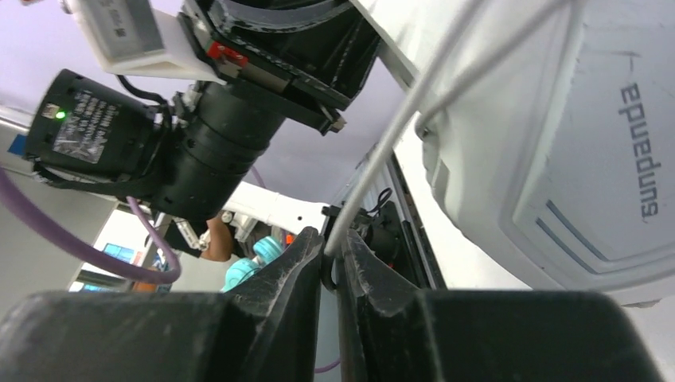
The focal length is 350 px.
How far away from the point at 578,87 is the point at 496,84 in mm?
18

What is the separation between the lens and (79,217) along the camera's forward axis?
2.760 meters

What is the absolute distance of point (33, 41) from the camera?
0.599 meters

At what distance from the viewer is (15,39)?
0.594 meters

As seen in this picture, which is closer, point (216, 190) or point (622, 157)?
point (622, 157)

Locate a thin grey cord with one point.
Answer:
(374, 159)

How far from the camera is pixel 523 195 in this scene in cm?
9.5

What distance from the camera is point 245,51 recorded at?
17.0 cm

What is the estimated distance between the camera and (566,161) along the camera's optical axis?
0.089 metres

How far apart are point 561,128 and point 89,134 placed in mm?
221

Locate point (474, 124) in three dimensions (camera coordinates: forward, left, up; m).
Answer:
(0.093, -0.038, 0.018)

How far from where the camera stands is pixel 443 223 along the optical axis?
0.528 metres

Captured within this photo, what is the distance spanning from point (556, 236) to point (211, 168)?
7.54 inches

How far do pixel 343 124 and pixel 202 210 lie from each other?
0.379 ft

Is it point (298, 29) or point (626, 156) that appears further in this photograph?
point (298, 29)

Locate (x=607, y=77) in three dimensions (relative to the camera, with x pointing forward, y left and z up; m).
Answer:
(0.081, -0.065, 0.027)

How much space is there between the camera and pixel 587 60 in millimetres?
80

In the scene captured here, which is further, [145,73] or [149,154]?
[149,154]
